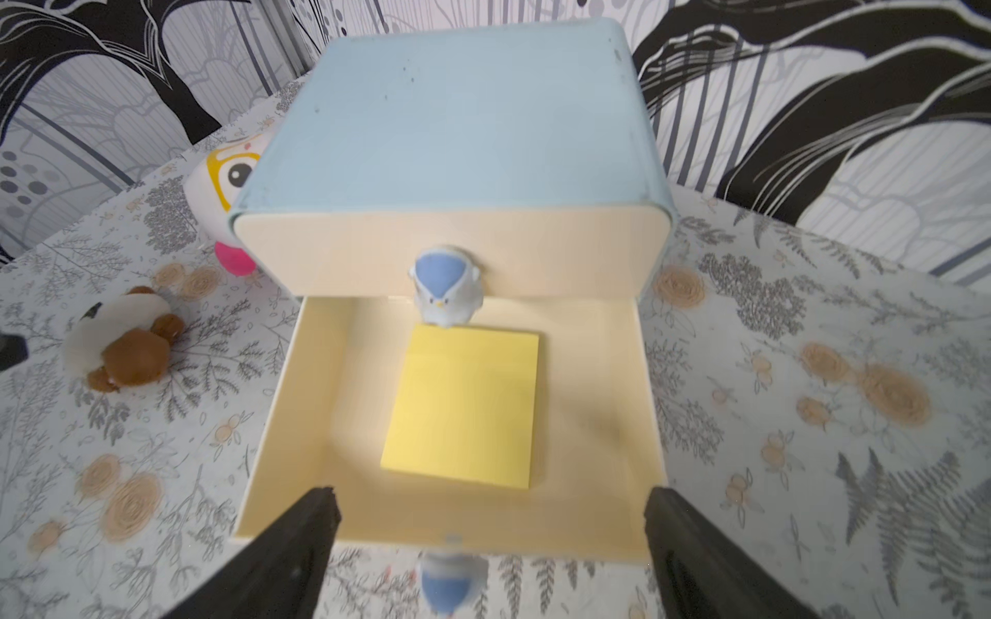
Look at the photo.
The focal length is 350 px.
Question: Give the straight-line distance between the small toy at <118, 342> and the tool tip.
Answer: 13.6 in

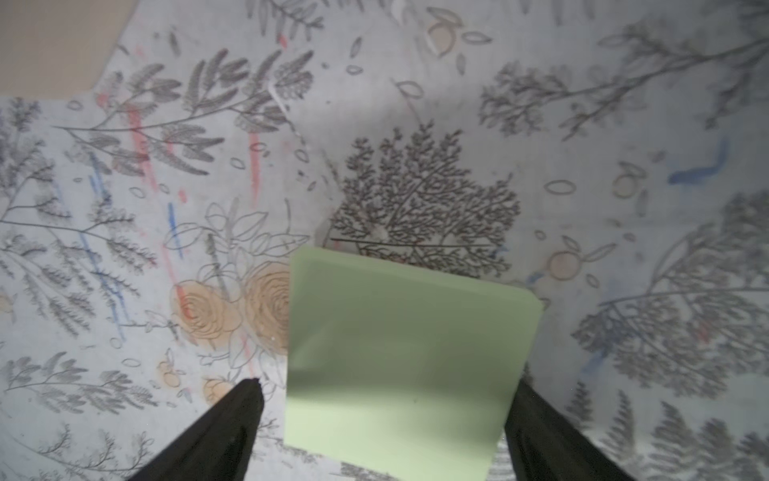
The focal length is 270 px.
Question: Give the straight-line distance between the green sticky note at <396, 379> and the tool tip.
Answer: 0.4 in

